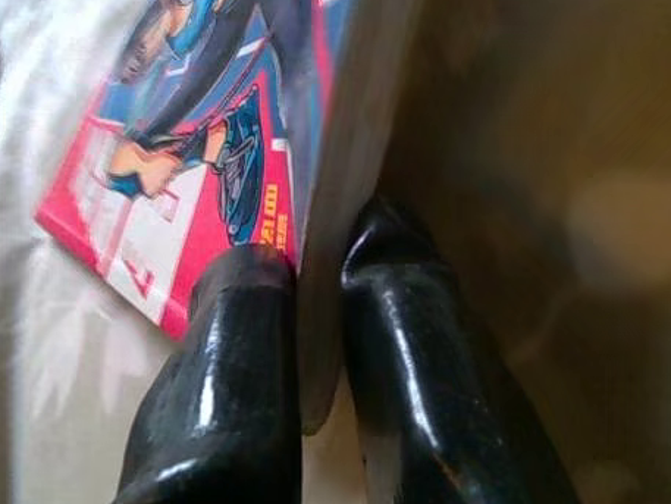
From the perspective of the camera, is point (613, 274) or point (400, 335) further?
point (613, 274)

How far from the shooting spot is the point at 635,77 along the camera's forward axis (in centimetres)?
10.6

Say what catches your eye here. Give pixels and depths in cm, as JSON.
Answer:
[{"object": "book", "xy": [225, 88], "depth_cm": 16.3}]

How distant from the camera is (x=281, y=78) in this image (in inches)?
5.25

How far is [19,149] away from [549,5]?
11.92 inches

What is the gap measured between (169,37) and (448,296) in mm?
176

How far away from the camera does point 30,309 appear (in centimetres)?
22.6

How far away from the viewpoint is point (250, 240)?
0.129m

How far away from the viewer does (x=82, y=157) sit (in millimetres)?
248

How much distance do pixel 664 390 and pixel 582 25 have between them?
0.070 m

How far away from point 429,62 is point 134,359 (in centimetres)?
11.3

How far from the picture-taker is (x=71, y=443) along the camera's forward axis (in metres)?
0.170

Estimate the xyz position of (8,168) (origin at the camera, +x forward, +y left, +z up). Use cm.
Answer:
(32.1, 18.6, 4.7)

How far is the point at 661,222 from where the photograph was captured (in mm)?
95

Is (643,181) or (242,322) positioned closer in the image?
(242,322)

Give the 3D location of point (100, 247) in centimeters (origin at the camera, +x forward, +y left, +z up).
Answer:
(20.3, 8.4, 0.1)

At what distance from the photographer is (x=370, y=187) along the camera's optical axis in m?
0.091

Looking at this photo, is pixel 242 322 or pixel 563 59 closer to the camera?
pixel 242 322
